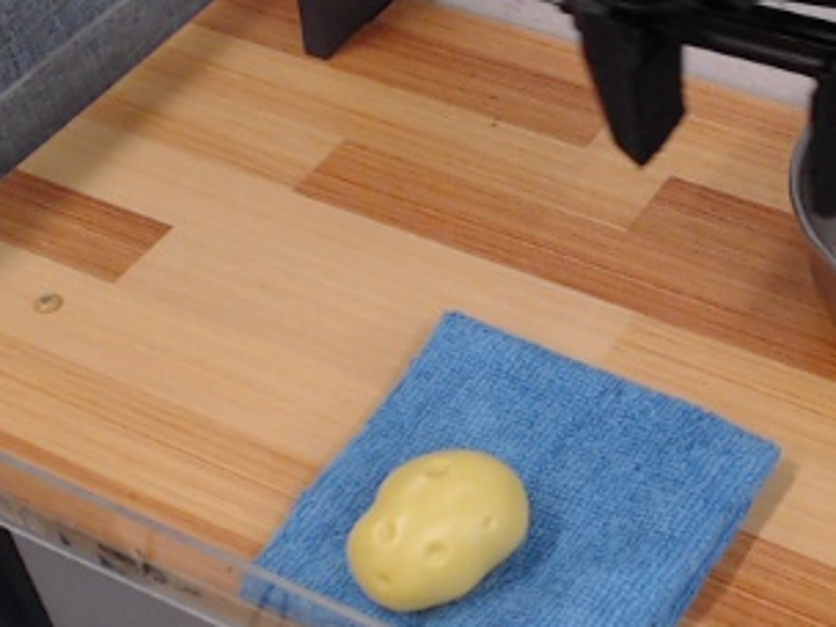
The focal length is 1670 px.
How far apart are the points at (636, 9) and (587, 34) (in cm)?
1.4
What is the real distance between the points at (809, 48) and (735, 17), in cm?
2.1
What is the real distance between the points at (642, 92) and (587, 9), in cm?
3.0
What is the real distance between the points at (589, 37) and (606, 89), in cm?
1.6
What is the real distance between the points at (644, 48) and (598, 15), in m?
0.02
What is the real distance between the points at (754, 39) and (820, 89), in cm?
2.4
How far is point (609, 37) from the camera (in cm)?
41.4
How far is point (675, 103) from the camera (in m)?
0.45
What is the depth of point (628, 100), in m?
0.43
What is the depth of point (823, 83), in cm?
39.0
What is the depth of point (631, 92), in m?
0.43
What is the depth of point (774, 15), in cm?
40.5
